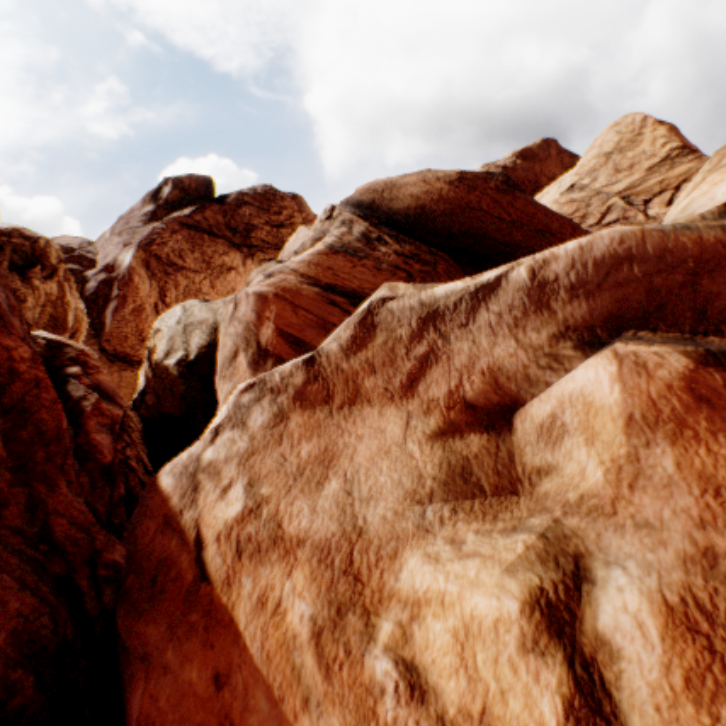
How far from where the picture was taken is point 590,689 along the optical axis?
9.51ft

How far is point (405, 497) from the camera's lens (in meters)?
4.56

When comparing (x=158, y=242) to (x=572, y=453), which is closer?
(x=572, y=453)

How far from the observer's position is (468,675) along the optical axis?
3355 millimetres

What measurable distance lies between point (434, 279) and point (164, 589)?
7827 millimetres

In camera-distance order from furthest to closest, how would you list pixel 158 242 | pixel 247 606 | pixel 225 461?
pixel 158 242 > pixel 225 461 > pixel 247 606

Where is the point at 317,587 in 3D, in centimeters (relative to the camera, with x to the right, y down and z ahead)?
(-34, 175, 431)

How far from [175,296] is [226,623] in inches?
1237

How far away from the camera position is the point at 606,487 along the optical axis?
3.23m

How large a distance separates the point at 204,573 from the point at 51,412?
386 centimetres

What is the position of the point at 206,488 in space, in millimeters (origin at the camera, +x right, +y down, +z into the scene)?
(-1525, 1253, 5602)

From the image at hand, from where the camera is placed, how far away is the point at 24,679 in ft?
15.8

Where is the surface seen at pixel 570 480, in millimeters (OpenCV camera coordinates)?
(1408, 789, 3544)

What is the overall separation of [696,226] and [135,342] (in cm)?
3268

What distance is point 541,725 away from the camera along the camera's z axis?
116 inches

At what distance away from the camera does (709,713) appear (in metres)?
2.56

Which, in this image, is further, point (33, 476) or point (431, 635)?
point (33, 476)

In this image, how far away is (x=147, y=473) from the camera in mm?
11922

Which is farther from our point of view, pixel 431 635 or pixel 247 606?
pixel 247 606

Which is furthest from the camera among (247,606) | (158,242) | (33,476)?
(158,242)

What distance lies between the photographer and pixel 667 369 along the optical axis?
323cm

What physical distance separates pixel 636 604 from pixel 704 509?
2.16ft

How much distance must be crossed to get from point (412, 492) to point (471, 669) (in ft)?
4.87
